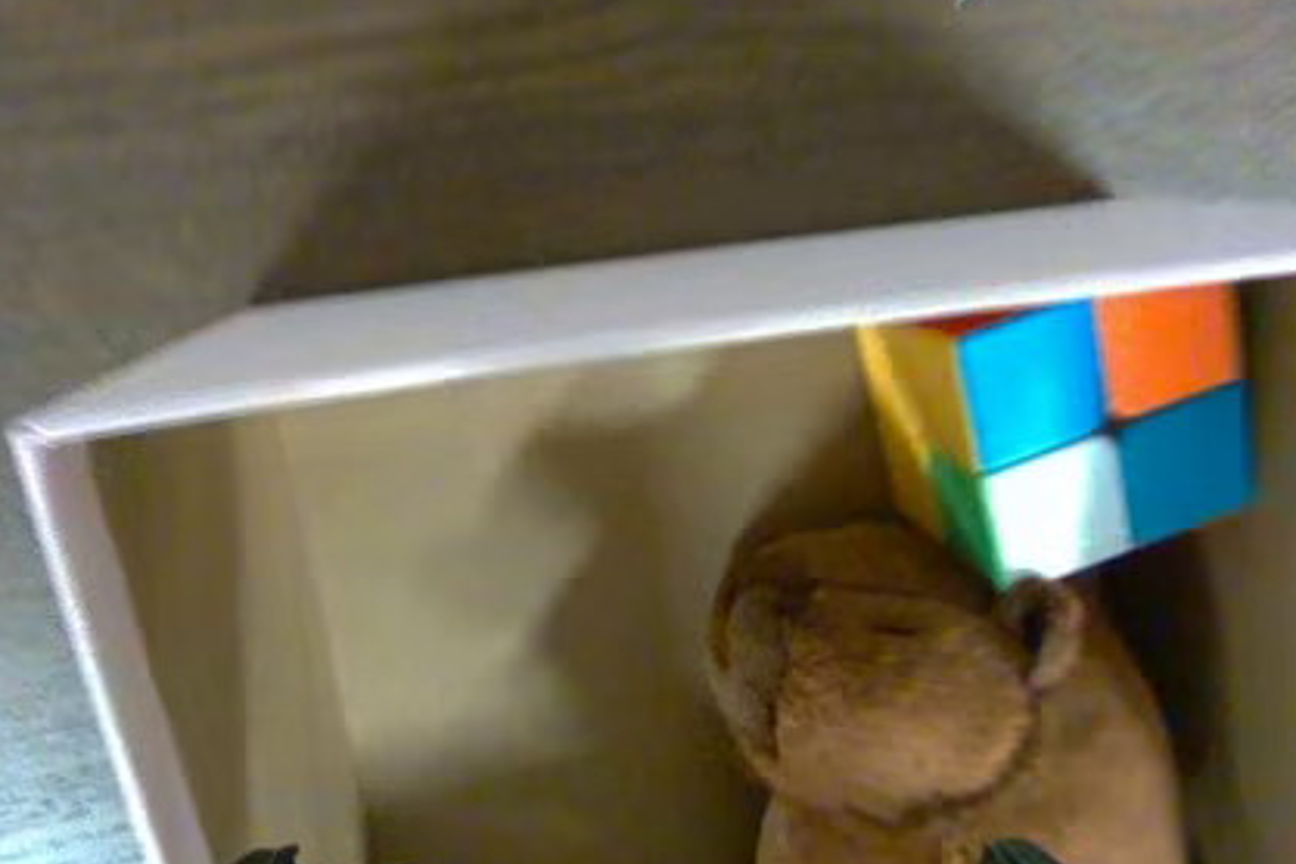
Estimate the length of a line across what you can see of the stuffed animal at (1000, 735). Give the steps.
True span ≈ 7.6 cm
Edge pixels: (736, 743), (1162, 731)
Span in pixels = √((1162 − 736)² + (743 − 731)²) = 426 px
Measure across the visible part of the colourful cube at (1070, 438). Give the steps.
True span ≈ 6.4 cm
Edge pixels: (890, 461), (1248, 416)
Span in pixels = √((1248 − 890)² + (461 − 416)²) = 361 px
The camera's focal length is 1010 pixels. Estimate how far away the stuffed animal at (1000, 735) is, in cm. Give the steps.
Depth = focal length × true span ÷ span in pixels = 1010 × 7.6 ÷ 426 = 18.0 cm
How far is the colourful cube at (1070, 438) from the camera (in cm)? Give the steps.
Depth = focal length × true span ÷ span in pixels = 1010 × 6.4 ÷ 361 = 17.9 cm
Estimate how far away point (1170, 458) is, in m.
0.175
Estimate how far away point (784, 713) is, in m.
0.176
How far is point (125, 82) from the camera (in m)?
0.183
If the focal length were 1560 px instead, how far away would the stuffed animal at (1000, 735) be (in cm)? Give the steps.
Depth = focal length × true span ÷ span in pixels = 1560 × 7.6 ÷ 426 = 27.8 cm
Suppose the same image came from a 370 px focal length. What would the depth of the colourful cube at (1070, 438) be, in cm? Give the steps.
Depth = focal length × true span ÷ span in pixels = 370 × 6.4 ÷ 361 = 6.6 cm
